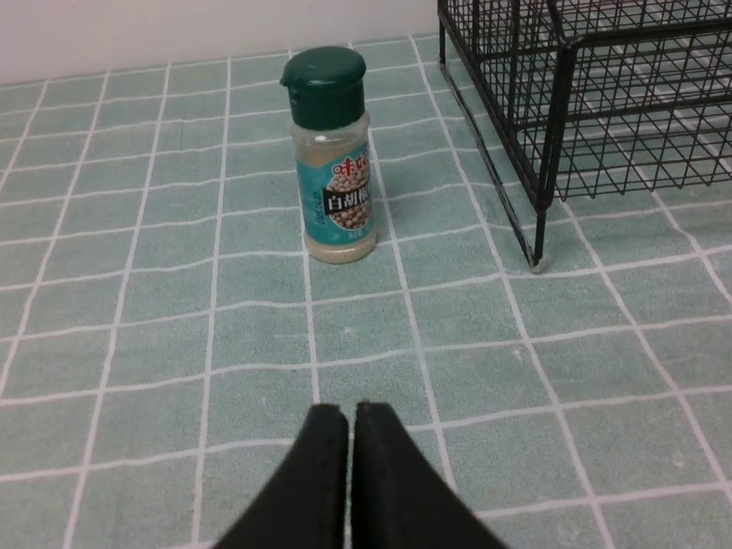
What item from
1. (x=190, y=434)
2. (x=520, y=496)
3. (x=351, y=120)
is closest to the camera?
(x=520, y=496)

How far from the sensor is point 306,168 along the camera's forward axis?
32.8cm

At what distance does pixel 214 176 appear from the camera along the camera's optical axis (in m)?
0.421

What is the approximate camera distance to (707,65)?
0.493 metres

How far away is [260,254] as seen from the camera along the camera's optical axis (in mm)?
361

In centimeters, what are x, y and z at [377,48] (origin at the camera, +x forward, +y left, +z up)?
(54.3, -0.9, 17.7)

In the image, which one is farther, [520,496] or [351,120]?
[351,120]

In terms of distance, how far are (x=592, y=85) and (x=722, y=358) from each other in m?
0.245

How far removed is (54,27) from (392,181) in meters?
0.307

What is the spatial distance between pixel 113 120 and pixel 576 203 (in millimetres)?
316

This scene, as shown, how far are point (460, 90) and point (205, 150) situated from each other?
180 millimetres

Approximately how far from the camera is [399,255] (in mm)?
356

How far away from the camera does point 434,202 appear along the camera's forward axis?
0.388m

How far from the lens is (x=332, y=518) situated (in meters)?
0.079

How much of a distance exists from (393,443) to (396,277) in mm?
246

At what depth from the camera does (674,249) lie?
34.8 cm

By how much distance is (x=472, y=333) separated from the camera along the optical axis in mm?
312

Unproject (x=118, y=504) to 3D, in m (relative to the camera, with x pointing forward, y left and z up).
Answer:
(0.254, 0.093, -0.086)

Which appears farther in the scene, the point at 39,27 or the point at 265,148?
the point at 39,27

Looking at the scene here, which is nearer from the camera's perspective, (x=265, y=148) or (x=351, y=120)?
(x=351, y=120)

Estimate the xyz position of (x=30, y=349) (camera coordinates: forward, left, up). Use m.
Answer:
(0.317, 0.157, -0.035)

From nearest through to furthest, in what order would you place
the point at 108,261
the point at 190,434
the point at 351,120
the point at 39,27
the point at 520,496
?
the point at 520,496, the point at 190,434, the point at 351,120, the point at 108,261, the point at 39,27

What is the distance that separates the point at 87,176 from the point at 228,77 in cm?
14.7
